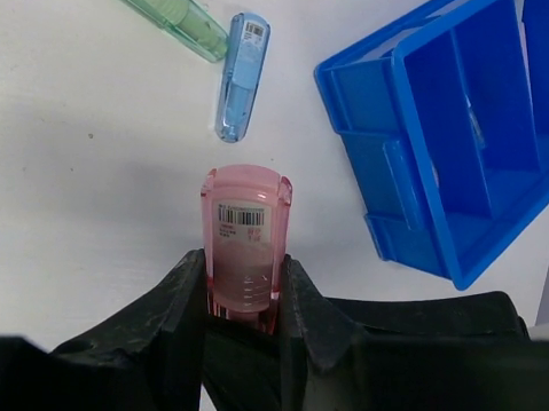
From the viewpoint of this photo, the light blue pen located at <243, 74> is 30.1 centimeters away.
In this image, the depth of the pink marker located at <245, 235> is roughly 13.3 centimeters.
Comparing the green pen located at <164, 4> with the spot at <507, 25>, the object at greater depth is the spot at <507, 25>.
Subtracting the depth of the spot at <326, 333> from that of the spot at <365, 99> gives 23.9 centimeters.
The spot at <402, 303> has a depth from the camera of 17.0 centimeters.
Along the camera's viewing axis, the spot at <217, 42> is 29.0 centimeters out.
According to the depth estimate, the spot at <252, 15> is 29.9 centimeters from the camera.
